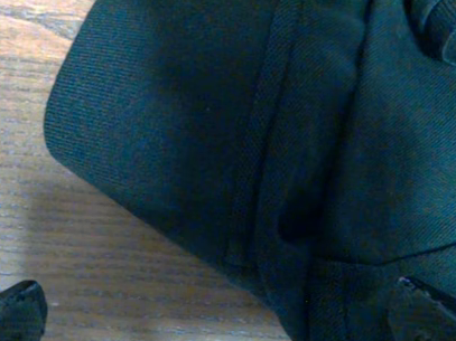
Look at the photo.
**Question:** What is the remaining forward travel for the fingers to reach the dark cloth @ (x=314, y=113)? I need it in cm. A rough figure will do. Format: JSON
**Answer:** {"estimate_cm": 4}

**Question:** Is the dark cloth rightward of where the gripper currently is? Format: JSON
**Answer:** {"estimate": true}

**Question:** Should the gripper go up or down in the onboard camera view so it's aimed squarely at the dark cloth? Format: JSON
**Answer:** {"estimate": "up"}

